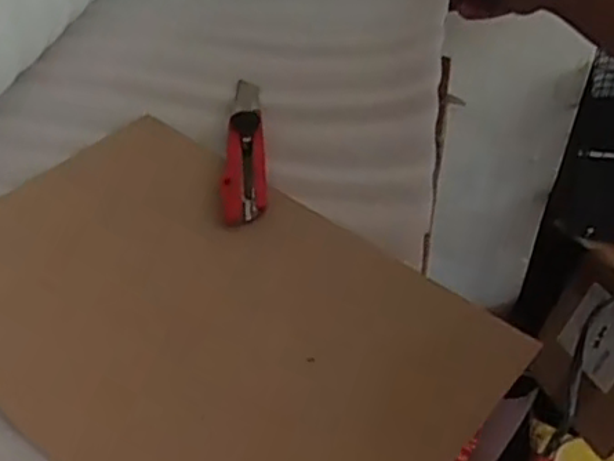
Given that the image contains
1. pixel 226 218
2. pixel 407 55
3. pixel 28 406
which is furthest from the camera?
pixel 407 55

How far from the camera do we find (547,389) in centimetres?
104.9

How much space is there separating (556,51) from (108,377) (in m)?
0.612

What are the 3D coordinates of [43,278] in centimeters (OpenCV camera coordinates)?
(-16.2, 2.9, 46.7)

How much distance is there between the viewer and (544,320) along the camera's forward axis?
1105mm

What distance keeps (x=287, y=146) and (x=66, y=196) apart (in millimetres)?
165

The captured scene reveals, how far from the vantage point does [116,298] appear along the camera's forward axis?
0.455 m

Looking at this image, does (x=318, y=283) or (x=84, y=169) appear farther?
(x=84, y=169)

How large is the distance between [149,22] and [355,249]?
13.17 inches

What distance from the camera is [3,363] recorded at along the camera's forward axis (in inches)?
16.85

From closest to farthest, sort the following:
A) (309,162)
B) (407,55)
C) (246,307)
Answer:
(246,307)
(309,162)
(407,55)

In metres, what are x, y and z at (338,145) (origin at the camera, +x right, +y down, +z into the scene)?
(0.024, -0.064, 0.578)

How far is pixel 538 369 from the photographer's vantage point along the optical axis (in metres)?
1.072

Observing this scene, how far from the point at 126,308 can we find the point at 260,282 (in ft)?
0.269

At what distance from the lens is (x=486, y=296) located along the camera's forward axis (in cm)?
111.6

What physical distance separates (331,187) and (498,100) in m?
0.421

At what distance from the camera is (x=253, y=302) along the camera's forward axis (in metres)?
0.458

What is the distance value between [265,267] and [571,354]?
649 millimetres

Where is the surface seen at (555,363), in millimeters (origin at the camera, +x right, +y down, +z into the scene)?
(327, 175, 1035)

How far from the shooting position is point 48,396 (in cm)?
41.5

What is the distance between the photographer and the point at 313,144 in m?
0.581

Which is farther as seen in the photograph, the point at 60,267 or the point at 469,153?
the point at 469,153

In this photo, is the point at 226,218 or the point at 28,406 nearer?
the point at 28,406
